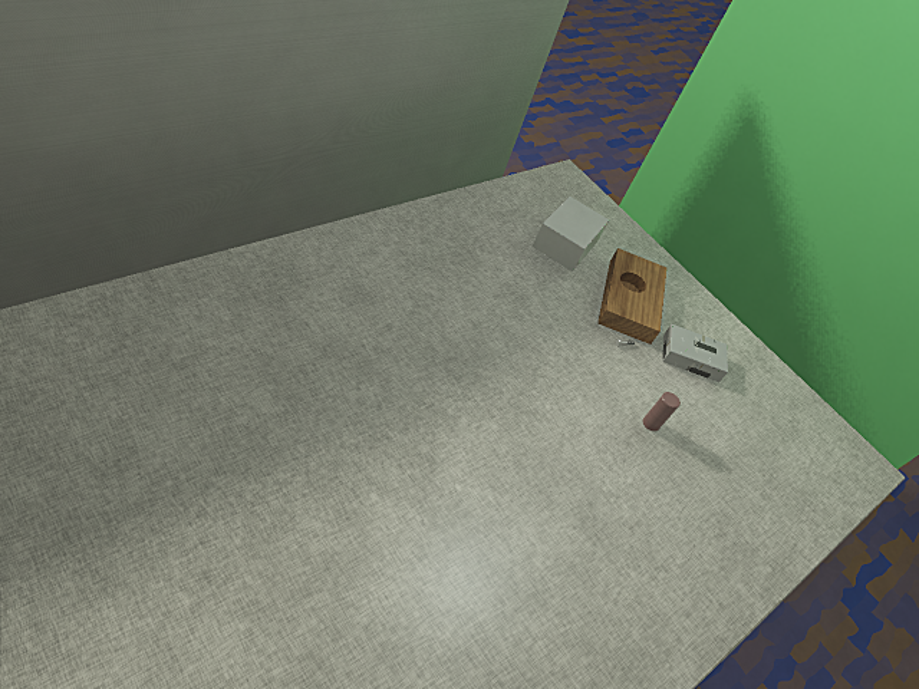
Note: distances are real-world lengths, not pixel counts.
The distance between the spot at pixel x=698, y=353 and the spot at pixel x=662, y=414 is 156 mm.
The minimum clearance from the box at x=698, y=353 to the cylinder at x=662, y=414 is 107 mm.
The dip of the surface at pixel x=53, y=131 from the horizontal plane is 90 degrees.
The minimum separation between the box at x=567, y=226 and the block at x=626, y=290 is 35 mm.
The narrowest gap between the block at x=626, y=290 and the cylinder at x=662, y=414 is 132 mm.
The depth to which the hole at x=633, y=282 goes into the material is 20 mm.
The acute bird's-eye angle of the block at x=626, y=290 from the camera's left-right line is 74 degrees.
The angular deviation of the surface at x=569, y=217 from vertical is 90 degrees.
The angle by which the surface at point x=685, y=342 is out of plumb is 90 degrees.
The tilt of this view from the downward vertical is 42 degrees.
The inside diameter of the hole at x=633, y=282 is 42 mm.
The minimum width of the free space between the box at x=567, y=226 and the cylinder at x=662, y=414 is 264 mm.
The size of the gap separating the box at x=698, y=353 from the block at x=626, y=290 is 18 mm.
